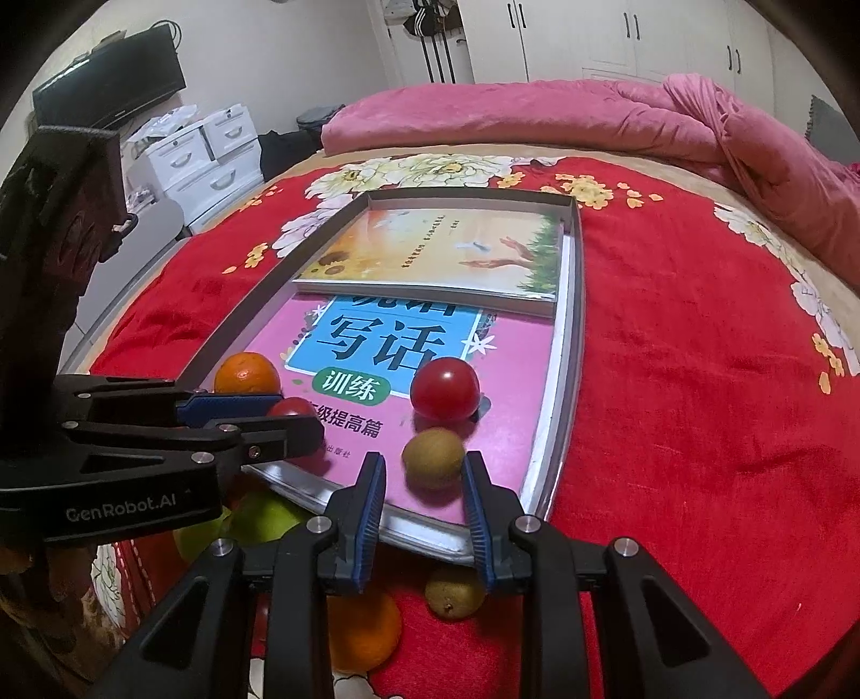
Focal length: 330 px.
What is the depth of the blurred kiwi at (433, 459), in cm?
13.1
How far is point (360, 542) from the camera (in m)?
0.075
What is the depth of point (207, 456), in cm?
7.6
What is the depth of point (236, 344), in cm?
21.7
